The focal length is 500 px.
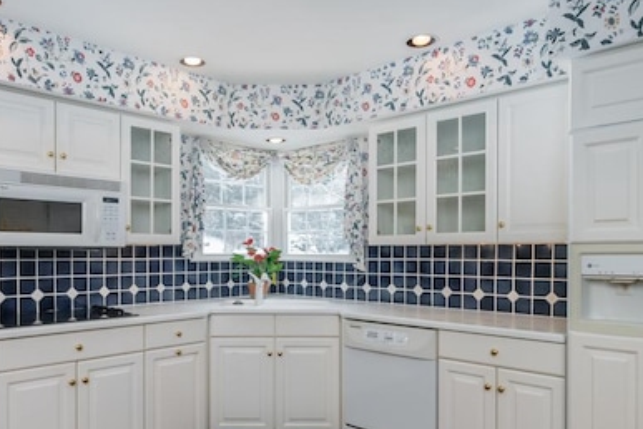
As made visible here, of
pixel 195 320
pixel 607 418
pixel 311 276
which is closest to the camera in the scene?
pixel 607 418

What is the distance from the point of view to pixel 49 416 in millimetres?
2370

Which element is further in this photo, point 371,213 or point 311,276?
point 311,276

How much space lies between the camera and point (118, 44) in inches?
118

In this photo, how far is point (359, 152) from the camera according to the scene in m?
3.85

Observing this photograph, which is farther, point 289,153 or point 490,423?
point 289,153

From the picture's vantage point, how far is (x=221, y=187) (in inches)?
163

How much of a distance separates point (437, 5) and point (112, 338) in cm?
244

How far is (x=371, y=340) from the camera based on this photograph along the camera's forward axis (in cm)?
304

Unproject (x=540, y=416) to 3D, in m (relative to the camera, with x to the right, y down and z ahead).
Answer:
(1.03, 0.96, 2.36)

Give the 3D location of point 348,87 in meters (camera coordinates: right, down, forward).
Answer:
(0.17, -0.87, 3.65)

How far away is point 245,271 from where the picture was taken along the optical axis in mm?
4142

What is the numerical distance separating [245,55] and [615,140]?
2080 mm

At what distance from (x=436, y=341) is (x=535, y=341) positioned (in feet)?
1.72

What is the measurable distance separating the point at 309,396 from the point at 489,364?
1.22m

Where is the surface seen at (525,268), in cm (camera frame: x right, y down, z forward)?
(120, 33, 305)

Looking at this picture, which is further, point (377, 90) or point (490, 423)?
point (377, 90)

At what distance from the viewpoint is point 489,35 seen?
299cm

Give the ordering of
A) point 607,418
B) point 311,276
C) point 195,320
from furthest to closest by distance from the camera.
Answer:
point 311,276 > point 195,320 > point 607,418

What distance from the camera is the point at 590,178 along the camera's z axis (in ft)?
7.44

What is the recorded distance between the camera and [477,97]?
3013 mm

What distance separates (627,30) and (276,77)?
6.88 ft

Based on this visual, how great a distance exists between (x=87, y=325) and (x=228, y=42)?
1791mm
